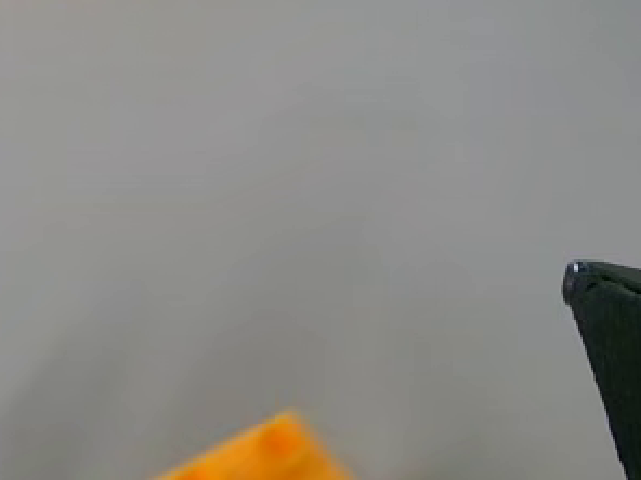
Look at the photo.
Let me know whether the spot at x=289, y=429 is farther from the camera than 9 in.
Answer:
No.
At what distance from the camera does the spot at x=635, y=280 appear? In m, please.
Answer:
Its depth is about 0.096 m.
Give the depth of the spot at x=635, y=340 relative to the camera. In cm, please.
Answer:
It's about 9.3 cm away.
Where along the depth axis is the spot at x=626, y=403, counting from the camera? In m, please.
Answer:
That's 0.095 m.
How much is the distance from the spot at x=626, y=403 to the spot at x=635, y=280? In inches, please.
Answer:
approx 0.5 in
